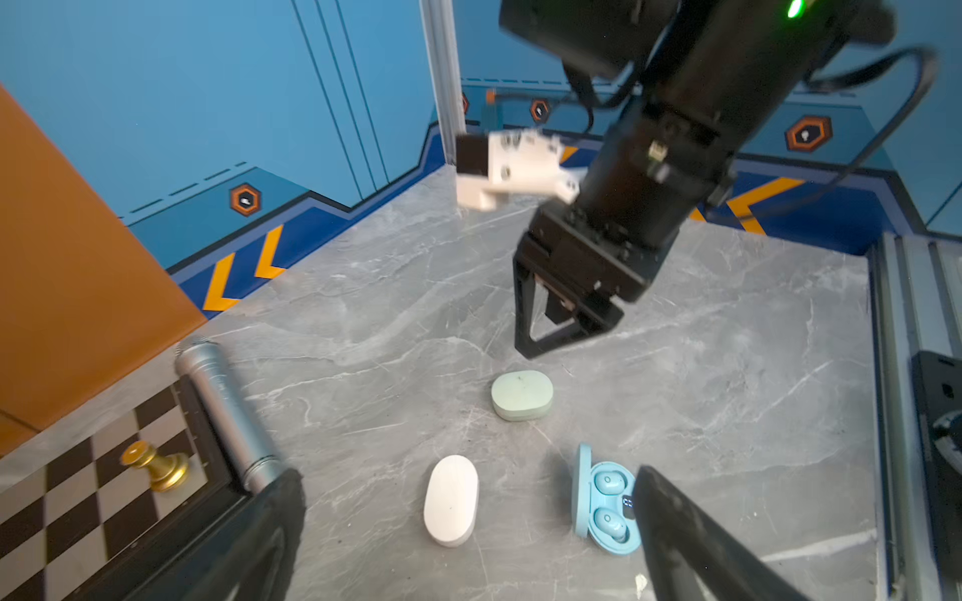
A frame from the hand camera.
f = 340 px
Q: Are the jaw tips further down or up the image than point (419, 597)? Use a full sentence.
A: In the image, the jaw tips appear further up.
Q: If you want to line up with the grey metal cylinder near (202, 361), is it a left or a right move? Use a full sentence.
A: To reach the grey metal cylinder near (202, 361), the hand has to go left.
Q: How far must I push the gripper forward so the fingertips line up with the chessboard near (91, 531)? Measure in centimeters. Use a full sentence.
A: Looking down the gripper's axis, the fingertips are behind the chessboard near (91, 531) by 10.3 cm.
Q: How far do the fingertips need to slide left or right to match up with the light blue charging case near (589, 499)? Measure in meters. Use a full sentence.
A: The sideways correction needed to align the end effector with the light blue charging case near (589, 499) is 0.095 m right.
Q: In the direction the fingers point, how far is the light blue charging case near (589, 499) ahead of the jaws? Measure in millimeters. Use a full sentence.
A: Counting only the direction the gripper points, the light blue charging case near (589, 499) is ahead of the jaw tips by 102 mm.
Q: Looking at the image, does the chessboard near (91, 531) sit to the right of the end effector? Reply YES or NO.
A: NO.
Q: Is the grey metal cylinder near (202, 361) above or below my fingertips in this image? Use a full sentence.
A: The grey metal cylinder near (202, 361) appears above the fingertips in the image.
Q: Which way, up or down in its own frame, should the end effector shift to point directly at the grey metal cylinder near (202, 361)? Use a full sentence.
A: For pointing at the grey metal cylinder near (202, 361), the required vertical shift in the gripper's own frame is down.
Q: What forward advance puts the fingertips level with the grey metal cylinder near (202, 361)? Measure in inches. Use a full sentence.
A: Along the gripper's pointing direction, the grey metal cylinder near (202, 361) lies ahead of the fingertips by 9.8 in.
